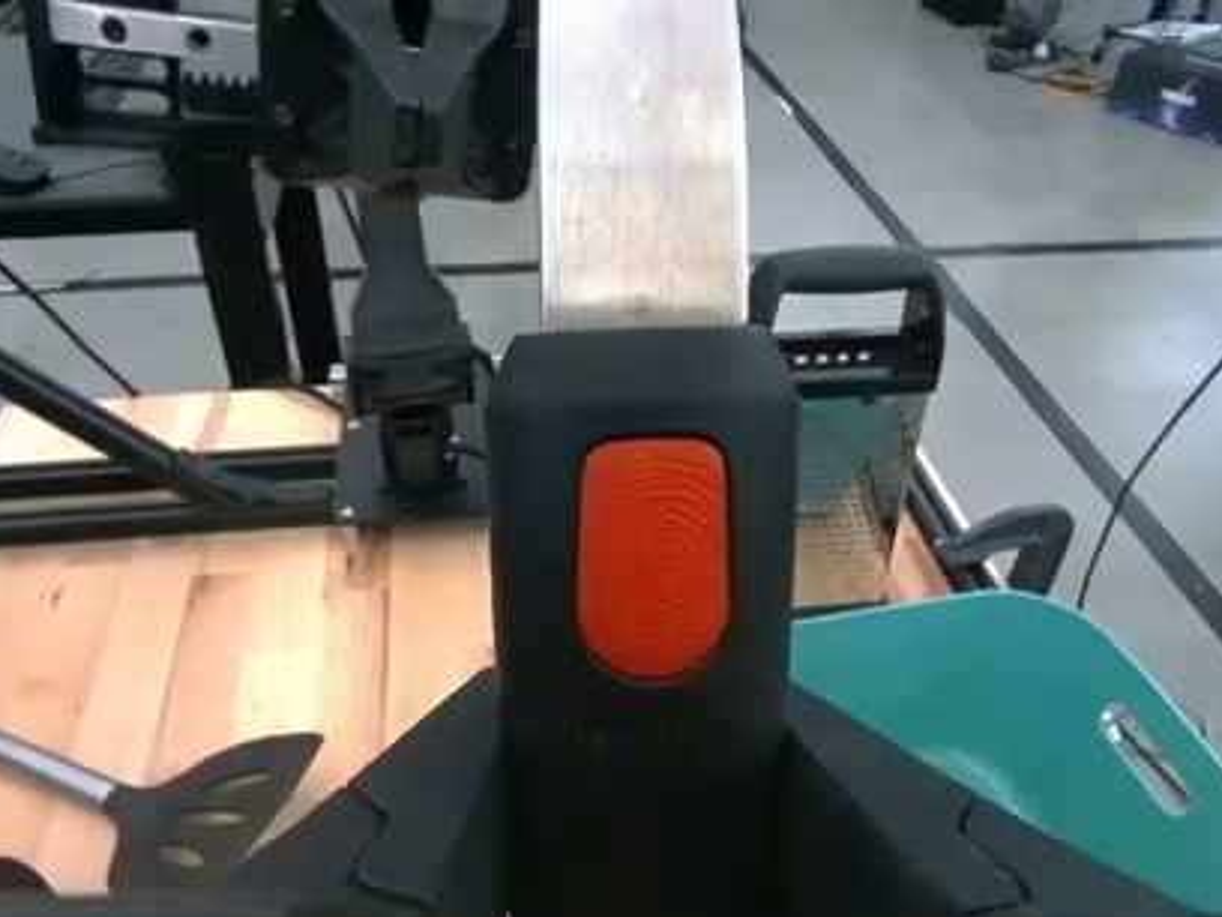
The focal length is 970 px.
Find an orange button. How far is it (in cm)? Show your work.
Location: (654, 525)
Edge pixels: (654, 439), (654, 678)
Apparent span = 678 - 439 = 239 px
Real span ≈ 2.0 cm
Distance from the camera = focal length × real span / apparent span = 970 × 2.0 / 239 = 8.1 cm
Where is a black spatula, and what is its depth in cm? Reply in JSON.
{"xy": [193, 822], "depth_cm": 51.6}
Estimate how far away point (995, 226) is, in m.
3.092
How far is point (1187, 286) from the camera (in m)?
2.805
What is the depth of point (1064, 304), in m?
2.715
